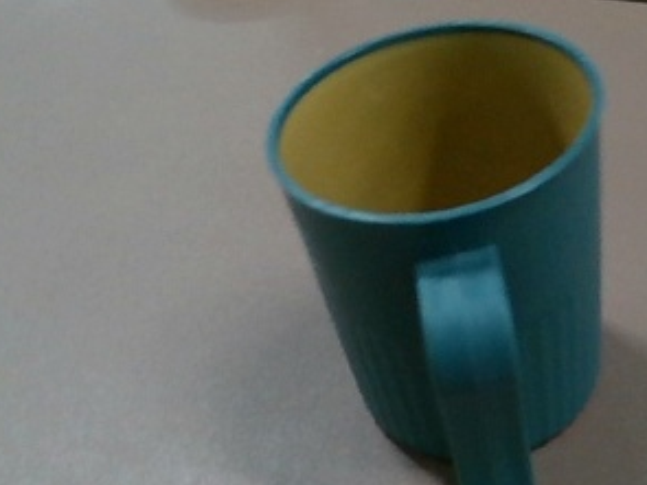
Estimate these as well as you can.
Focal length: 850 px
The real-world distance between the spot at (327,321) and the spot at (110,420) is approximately 3.1 inches.
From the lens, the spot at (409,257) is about 7.2 inches away.
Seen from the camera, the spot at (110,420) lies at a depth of 11.4 inches.
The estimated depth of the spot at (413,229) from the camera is 7.0 inches.
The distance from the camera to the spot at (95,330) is 12.8 inches.
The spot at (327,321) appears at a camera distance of 11.7 inches.
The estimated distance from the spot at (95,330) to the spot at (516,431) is 7.6 inches.
